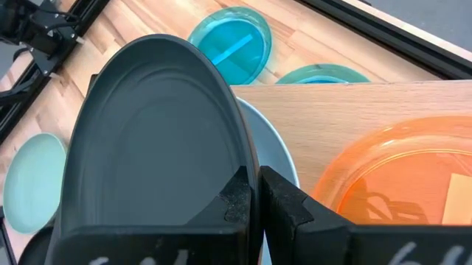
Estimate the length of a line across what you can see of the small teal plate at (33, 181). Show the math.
Actual size ≈ 20.2 cm
Edge pixels: (26, 234), (40, 134)
Apparent size = sqrt((40 - 26)^2 + (234 - 134)^2) = 101 px
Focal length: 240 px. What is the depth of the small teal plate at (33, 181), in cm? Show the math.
Depth = focal length * actual size / apparent size = 240 * 20.2 / 101 = 48.0 cm
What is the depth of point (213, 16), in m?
0.423
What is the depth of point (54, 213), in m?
0.457
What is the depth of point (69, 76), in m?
0.542
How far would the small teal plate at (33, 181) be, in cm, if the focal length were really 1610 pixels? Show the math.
Depth = focal length * actual size / apparent size = 1610 * 20.2 / 101 = 322.0 cm
